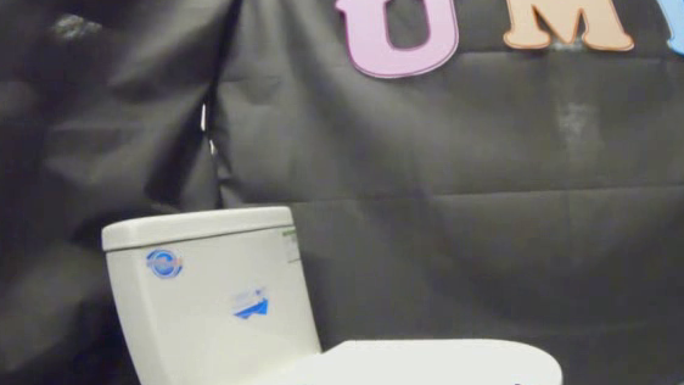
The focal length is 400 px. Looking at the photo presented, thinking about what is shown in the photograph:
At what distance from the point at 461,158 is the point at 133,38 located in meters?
0.81

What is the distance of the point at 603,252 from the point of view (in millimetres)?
721

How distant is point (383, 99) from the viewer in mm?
900

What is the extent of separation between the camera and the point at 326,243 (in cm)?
93.3

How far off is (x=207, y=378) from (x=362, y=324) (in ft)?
1.54

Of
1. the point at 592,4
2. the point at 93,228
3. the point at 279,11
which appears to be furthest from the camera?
the point at 279,11

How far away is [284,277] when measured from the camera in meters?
0.69

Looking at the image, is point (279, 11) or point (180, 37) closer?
point (180, 37)

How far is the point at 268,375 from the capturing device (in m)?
0.59

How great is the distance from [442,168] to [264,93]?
0.51 meters

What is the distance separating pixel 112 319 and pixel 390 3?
3.219ft

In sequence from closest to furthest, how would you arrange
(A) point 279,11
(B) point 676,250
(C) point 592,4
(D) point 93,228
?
(D) point 93,228
(B) point 676,250
(C) point 592,4
(A) point 279,11

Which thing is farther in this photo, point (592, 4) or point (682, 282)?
point (592, 4)

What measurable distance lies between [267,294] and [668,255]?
2.835ft

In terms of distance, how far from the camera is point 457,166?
83.7 cm

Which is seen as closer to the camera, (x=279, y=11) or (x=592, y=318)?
(x=592, y=318)

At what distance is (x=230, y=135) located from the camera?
1.01 metres

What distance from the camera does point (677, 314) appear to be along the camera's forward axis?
2.160 feet

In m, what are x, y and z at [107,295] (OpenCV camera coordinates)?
(-0.419, 0.181, 0.587)

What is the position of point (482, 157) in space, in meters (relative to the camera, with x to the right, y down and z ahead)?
(0.297, -0.091, 0.818)

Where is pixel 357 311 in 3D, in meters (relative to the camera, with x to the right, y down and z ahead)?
(0.030, 0.320, 0.907)

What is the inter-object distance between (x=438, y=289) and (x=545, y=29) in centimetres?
73.8

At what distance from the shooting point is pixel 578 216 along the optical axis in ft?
2.44
